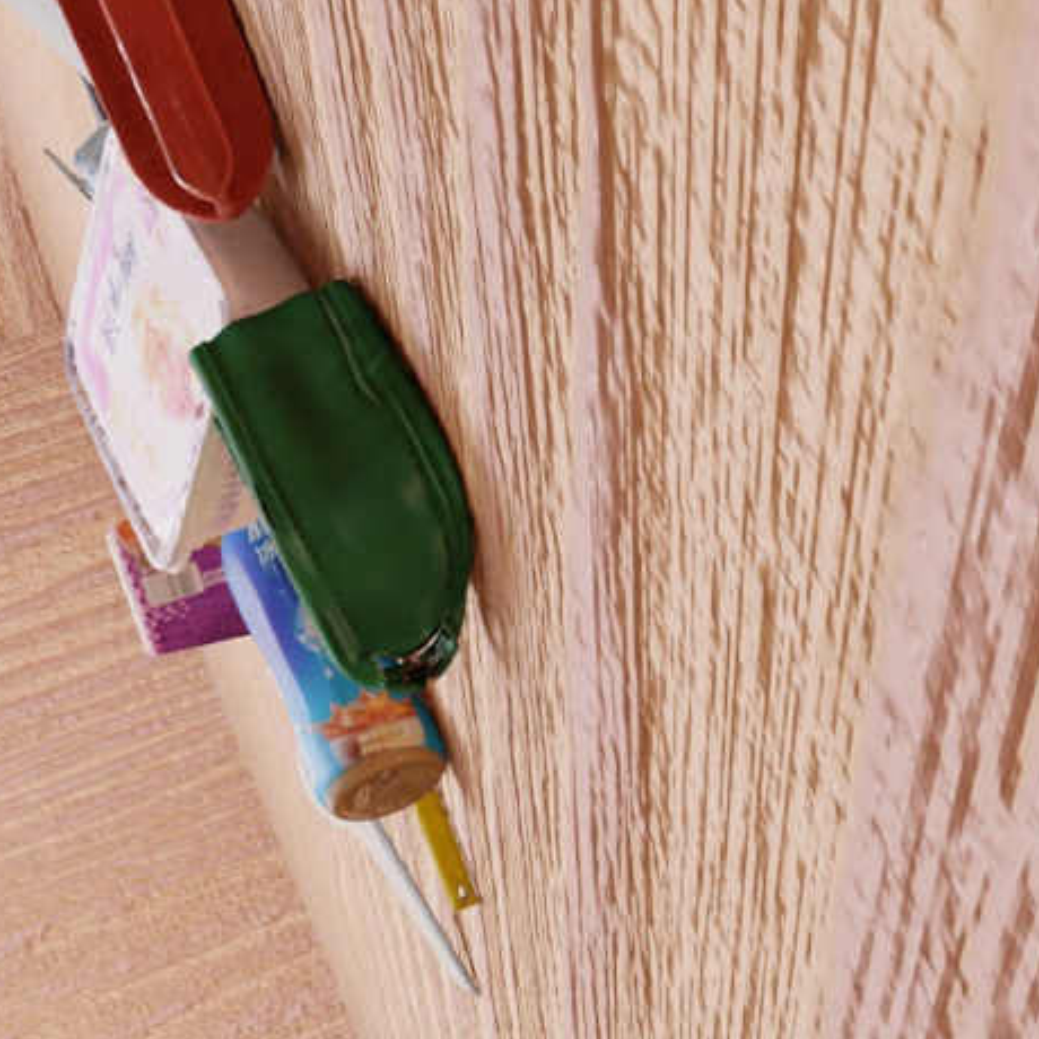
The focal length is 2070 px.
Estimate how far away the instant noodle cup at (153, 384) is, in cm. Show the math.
Edge pixels: (103, 132), (175, 571)
Physical span ≈ 18.9 cm
Apparent span = √((175 − 103)² + (571 − 132)²) = 445 px
Distance = focal length × physical span ÷ apparent span = 2070 × 18.9 ÷ 445 = 87.9 cm
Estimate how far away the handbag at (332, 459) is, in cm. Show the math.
Edge pixels: (275, 305), (444, 672)
Physical span ≈ 14.7 cm
Apparent span = √((444 − 275)² + (672 − 305)²) = 404 px
Distance = focal length × physical span ÷ apparent span = 2070 × 14.7 ÷ 404 = 75.3 cm
